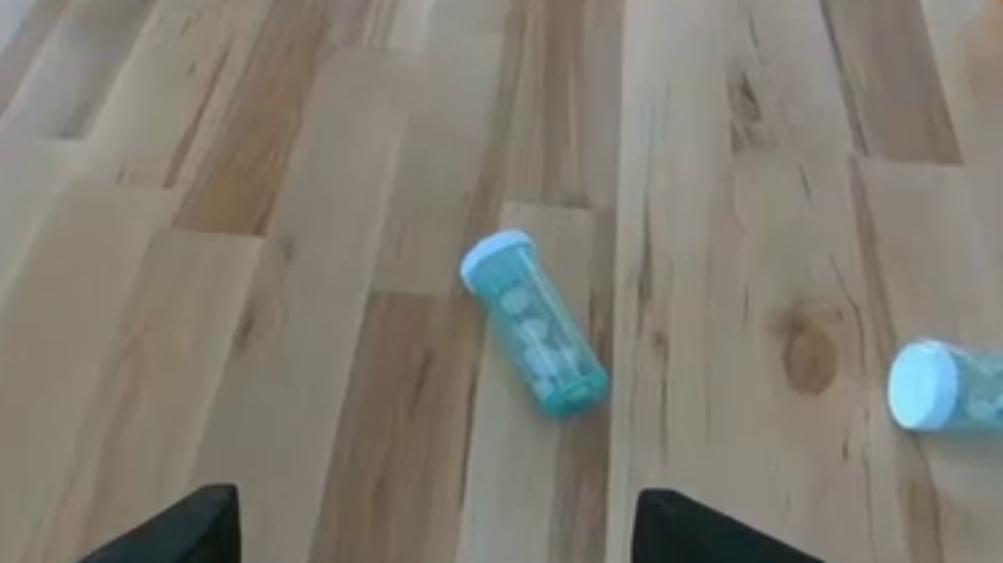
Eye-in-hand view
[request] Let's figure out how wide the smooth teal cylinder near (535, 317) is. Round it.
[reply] 1 in
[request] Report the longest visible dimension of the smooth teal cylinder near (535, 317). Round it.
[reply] 3 in
